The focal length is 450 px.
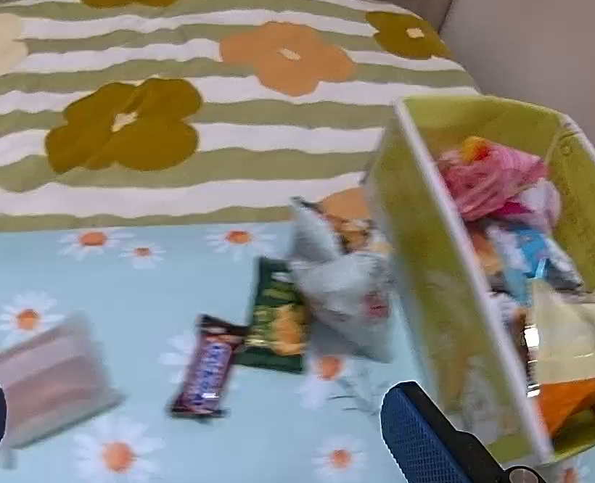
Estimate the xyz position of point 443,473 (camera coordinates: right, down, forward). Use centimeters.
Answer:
(3.3, 4.8, 8.2)

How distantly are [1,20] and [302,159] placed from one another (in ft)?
2.535

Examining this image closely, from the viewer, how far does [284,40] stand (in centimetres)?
94.4

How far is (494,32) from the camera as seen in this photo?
44.72 inches

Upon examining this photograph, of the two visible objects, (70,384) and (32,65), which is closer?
(70,384)

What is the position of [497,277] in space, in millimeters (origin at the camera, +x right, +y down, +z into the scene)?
(189, 31, 389)

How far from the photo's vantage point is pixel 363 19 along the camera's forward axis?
1.107 meters

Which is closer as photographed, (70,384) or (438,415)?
(438,415)

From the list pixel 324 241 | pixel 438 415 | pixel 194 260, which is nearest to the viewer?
pixel 438 415

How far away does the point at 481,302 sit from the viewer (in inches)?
10.64

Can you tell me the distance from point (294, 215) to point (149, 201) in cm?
35.0

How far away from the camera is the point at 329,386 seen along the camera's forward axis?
0.338 metres

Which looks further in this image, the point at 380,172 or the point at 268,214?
the point at 268,214

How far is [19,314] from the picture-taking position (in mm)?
302

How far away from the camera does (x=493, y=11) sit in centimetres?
111.6

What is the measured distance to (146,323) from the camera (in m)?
0.329

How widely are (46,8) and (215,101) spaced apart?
1.752ft

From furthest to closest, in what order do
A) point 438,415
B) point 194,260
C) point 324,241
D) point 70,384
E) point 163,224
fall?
point 163,224
point 194,260
point 324,241
point 70,384
point 438,415

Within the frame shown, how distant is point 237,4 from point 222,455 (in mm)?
1023

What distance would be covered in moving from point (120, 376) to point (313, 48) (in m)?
0.862

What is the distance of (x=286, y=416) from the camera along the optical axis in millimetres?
315

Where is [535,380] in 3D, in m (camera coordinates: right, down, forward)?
(0.161, 0.086, 0.255)

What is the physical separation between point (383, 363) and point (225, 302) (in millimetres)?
142
